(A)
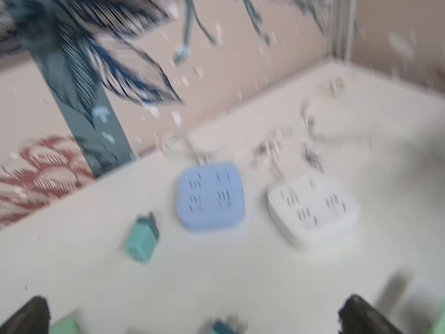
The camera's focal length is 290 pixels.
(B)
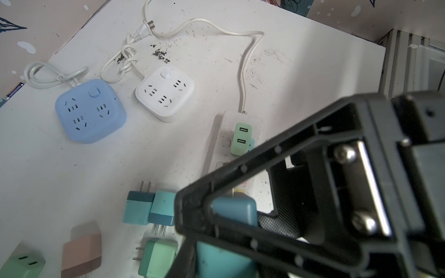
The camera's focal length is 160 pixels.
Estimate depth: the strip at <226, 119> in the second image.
0.304 m

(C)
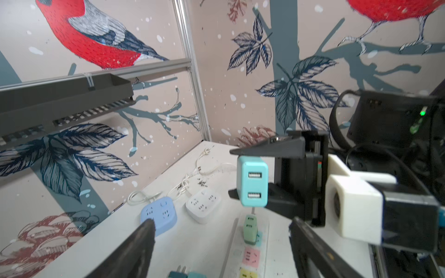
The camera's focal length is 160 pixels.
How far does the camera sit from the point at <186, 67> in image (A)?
0.588 m

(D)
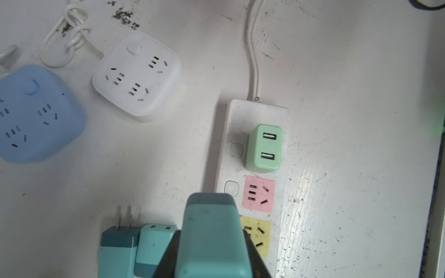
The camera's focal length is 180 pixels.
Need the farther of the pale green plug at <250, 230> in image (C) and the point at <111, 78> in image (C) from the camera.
The point at <111, 78> in image (C)

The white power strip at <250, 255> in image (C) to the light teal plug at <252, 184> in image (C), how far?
0.287 m

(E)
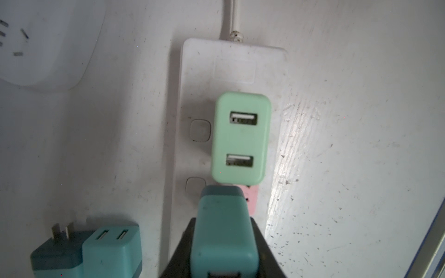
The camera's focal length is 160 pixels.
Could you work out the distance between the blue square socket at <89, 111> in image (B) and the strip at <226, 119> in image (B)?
0.252 m

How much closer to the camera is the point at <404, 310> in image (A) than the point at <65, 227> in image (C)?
0.155 m

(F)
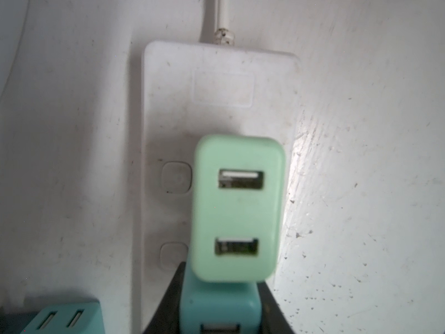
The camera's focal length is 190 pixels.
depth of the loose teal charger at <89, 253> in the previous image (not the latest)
0.132 m

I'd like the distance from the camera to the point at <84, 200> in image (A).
0.531 m

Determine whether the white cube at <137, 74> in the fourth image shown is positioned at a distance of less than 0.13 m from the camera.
No

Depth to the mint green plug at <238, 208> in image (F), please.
0.052 m

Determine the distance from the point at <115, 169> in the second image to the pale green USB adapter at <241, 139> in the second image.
0.240 m

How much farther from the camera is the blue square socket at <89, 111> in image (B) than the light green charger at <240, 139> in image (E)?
0.233 m

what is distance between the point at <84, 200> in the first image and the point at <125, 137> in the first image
0.137 m

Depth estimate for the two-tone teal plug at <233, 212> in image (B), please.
0.070 m

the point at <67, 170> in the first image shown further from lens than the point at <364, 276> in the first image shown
Yes

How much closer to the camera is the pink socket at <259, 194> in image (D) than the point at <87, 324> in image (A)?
0.163 m

